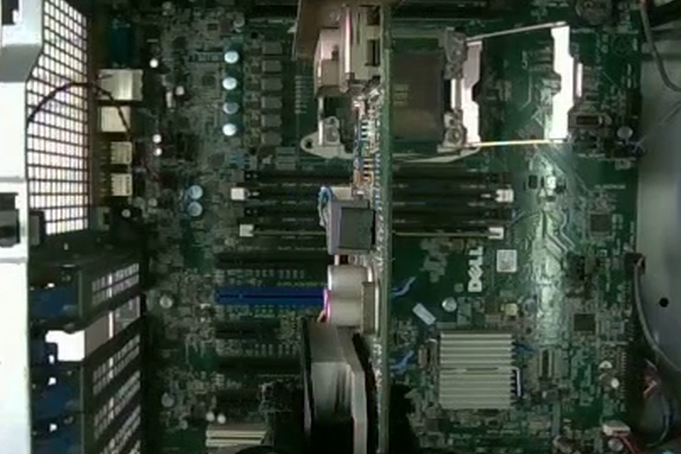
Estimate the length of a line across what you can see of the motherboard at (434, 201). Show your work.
True size ≈ 30.6 cm
Opposite edges: (103, 201), (634, 201)
Apparent size = 634 - 103 = 531 px
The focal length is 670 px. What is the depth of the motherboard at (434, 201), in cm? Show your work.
Depth = focal length * true size / apparent size = 670 * 30.6 / 531 = 38.6 cm
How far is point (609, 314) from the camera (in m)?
0.388
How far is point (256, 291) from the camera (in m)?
0.387
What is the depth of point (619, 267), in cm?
38.7
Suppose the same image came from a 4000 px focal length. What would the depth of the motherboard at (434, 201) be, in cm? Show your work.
Depth = focal length * true size / apparent size = 4000 * 30.6 / 531 = 230.5 cm
